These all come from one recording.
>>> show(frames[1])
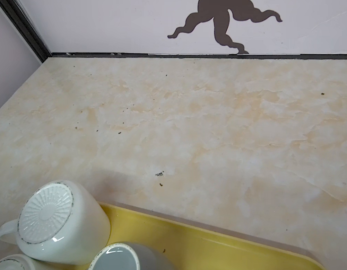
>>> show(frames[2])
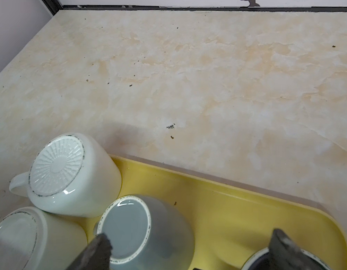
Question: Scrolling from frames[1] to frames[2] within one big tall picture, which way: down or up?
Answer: Down.

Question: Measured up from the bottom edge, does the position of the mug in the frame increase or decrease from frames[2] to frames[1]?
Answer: Decrease.

